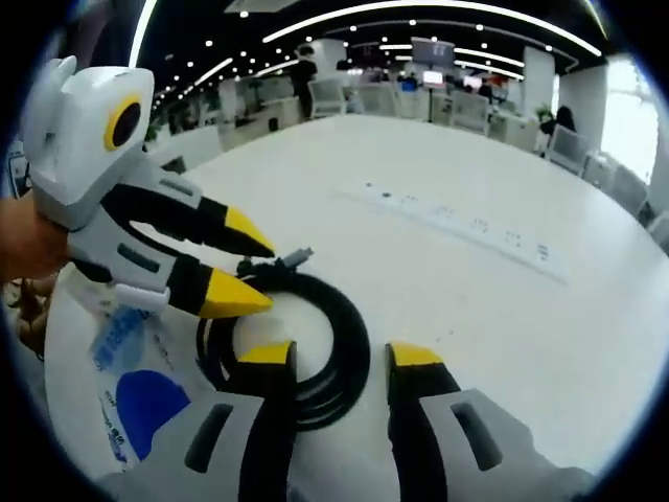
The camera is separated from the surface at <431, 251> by 0.18 meters.
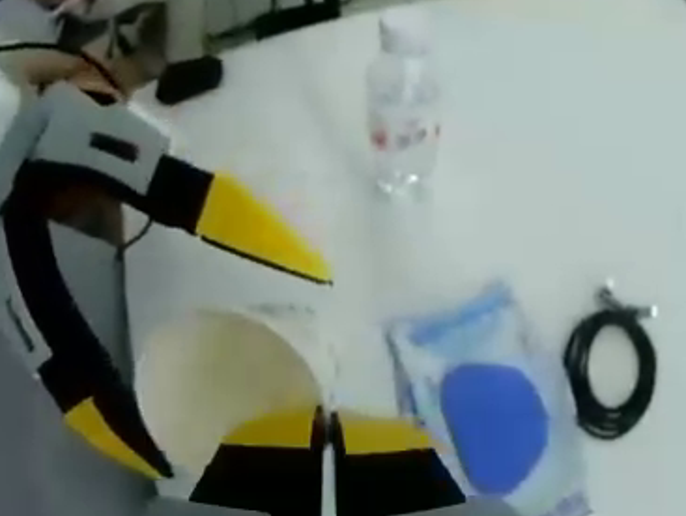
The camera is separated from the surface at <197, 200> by 0.12 meters.
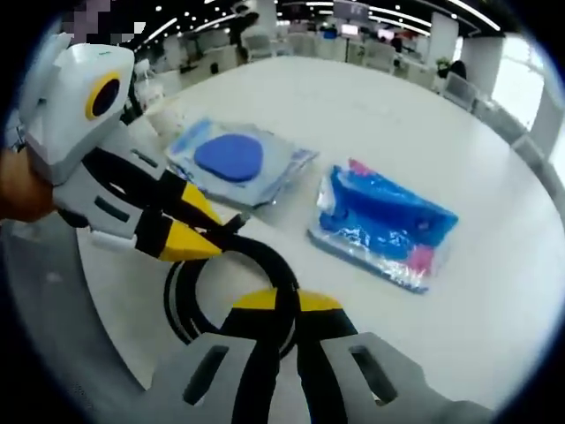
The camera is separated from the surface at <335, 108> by 0.33 meters.
